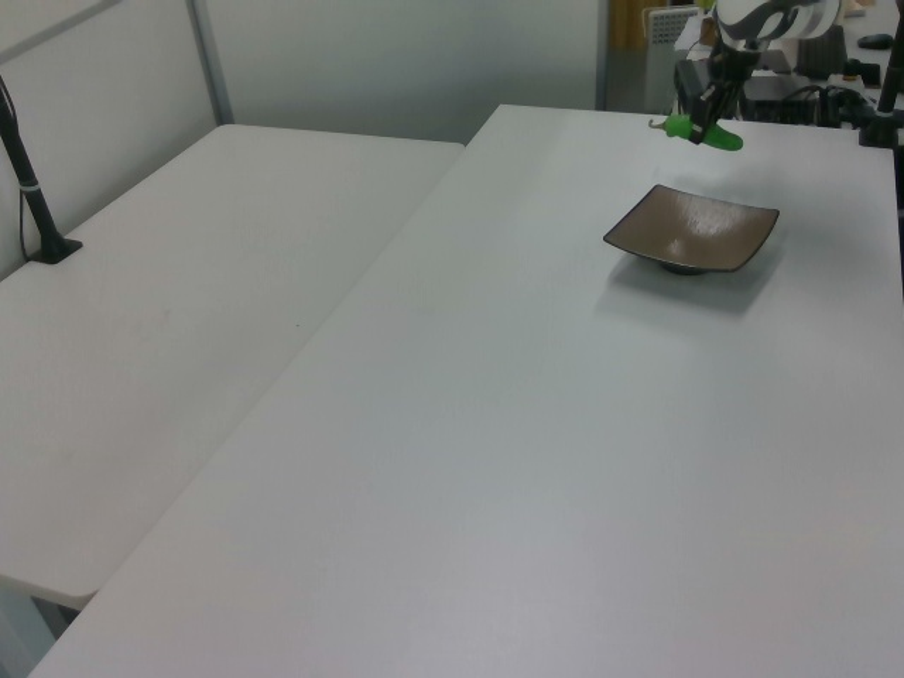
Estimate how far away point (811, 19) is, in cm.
122.9
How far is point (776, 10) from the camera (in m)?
1.170
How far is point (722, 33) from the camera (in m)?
1.367
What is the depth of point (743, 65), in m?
1.382
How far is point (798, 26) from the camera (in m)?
1.232
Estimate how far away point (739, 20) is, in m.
1.214
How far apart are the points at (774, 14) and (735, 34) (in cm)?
6.7
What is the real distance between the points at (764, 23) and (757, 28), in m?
0.013
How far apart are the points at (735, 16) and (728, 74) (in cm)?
18.6
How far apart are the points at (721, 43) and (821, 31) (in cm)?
17.7
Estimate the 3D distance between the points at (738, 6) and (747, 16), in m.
0.020
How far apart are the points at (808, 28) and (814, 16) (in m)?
0.020
